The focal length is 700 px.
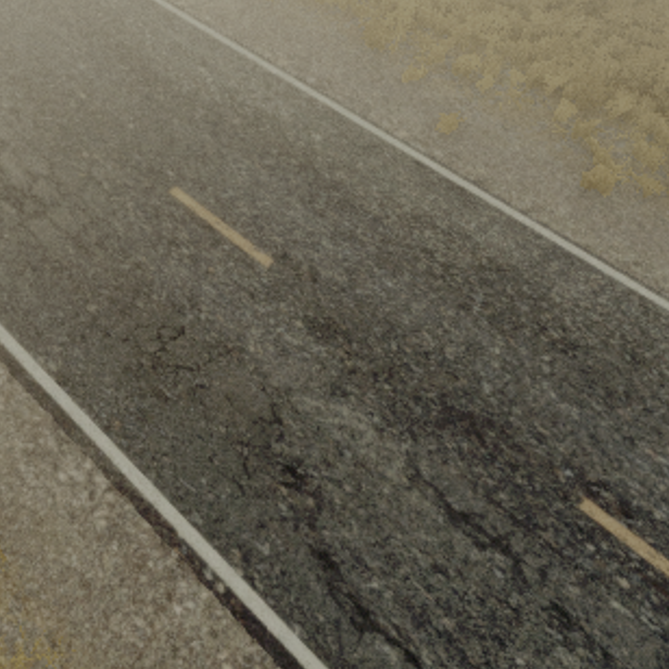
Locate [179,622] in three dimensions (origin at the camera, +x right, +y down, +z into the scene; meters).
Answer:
(-1.91, 3.31, 8.70)

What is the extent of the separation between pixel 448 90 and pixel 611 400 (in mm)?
6593

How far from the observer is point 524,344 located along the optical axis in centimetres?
1083

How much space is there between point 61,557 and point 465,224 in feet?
25.6

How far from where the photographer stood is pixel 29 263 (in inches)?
408

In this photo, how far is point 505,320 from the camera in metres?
11.0

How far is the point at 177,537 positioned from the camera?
9006 mm

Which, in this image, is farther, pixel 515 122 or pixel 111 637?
pixel 515 122

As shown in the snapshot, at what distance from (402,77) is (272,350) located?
21.8ft

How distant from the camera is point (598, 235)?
40.4 ft

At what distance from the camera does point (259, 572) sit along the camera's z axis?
8.94 m

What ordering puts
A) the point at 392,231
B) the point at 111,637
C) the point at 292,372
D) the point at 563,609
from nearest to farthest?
1. the point at 111,637
2. the point at 563,609
3. the point at 292,372
4. the point at 392,231

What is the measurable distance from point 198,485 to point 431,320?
13.5 feet

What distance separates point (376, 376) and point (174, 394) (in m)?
2.84

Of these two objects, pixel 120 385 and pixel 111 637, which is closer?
pixel 111 637

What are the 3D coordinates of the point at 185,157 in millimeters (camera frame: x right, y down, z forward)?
(-2631, -3142, 11707)

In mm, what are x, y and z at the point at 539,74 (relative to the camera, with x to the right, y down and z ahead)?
(3956, -5170, 13861)

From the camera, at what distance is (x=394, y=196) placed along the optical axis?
1192 cm

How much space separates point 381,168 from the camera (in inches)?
481

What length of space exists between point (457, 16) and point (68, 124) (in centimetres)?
872

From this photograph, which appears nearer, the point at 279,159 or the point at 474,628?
the point at 474,628

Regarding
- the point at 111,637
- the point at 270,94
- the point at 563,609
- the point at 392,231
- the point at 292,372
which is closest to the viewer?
the point at 111,637

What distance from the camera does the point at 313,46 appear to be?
13909 mm
